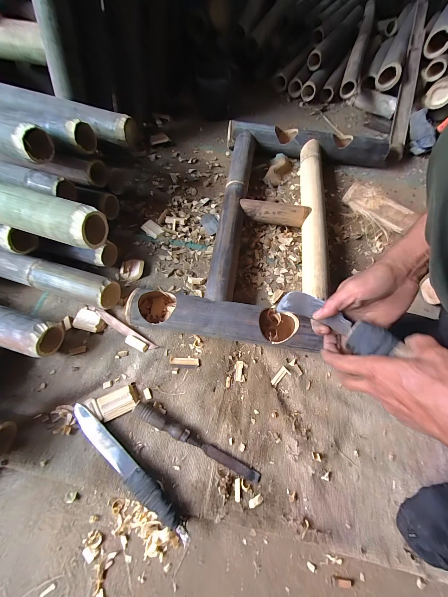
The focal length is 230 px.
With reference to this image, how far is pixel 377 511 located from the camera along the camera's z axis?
375mm

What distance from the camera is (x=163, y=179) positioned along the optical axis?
68.6cm

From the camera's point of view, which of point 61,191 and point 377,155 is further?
point 377,155

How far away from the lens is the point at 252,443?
0.411 meters

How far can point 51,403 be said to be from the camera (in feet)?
1.363

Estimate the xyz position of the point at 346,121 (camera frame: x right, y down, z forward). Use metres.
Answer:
(0.464, -0.670, 0.867)

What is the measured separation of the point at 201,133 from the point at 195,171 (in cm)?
20.8

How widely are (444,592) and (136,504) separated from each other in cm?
47.8

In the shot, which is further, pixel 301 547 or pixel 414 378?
pixel 301 547

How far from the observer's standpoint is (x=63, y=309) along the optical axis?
50.1 cm

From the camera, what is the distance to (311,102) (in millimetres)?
880

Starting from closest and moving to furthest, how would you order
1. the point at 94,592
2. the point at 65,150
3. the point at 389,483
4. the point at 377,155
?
the point at 94,592, the point at 389,483, the point at 65,150, the point at 377,155

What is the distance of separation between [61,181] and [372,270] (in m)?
0.611

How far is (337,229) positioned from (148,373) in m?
0.603

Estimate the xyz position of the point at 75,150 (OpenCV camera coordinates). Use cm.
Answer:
(-32.1, -31.9, 49.3)

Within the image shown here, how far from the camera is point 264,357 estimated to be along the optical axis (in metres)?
0.478

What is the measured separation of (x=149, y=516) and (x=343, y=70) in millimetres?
1467

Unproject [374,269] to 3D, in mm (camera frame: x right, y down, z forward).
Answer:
(201, -39, 305)

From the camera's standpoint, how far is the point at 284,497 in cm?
37.7

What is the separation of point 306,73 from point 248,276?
95.8 cm

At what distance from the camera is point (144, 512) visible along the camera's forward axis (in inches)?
14.27

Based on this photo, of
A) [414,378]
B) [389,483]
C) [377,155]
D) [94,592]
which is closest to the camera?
[414,378]
